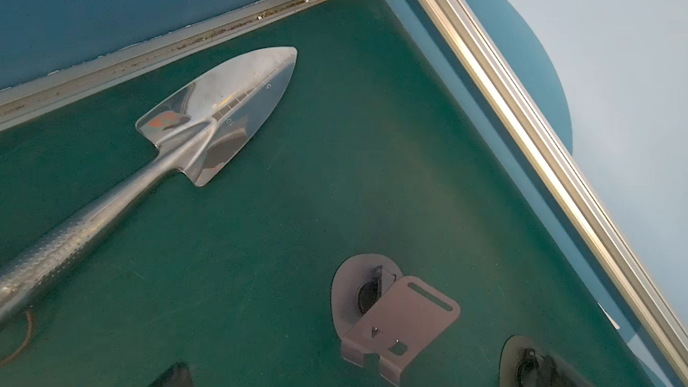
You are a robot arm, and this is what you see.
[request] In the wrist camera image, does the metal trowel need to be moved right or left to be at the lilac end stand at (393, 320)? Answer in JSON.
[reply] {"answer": "right"}
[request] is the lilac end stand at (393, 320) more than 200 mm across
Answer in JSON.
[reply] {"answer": false}
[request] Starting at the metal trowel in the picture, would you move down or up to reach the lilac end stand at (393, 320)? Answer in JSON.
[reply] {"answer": "down"}
